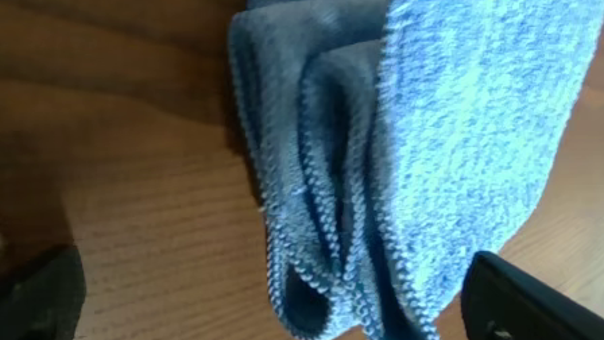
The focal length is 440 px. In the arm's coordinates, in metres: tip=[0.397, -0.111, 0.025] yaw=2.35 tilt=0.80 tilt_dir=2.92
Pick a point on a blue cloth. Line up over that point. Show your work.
Blue cloth: pixel (409, 65)
Where the gripper would land: (184, 229)
Offset right in the picture: about 0.038 m
Offset up in the picture: about 0.045 m
Picture right, in the arm's axes = (cos(yaw), sin(yaw)) = (cos(2.35), sin(2.35)) = (-0.703, 0.711)
Picture up, in the arm's axes = (-sin(yaw), cos(yaw)) = (-0.711, -0.703)
Move = offset right * picture right + offset up * picture up = 0.038 * (-0.703, 0.711) + 0.045 * (-0.711, -0.703) = (-0.059, -0.005) m
New position = tip + move = (0.397, -0.111) + (-0.059, -0.005) = (0.338, -0.116) m
Distance to move = sqrt((-0.059)^2 + (-0.005)^2) = 0.059 m
Lined up to begin with (within 0.02 m)? 0.059 >= 0.02, so no
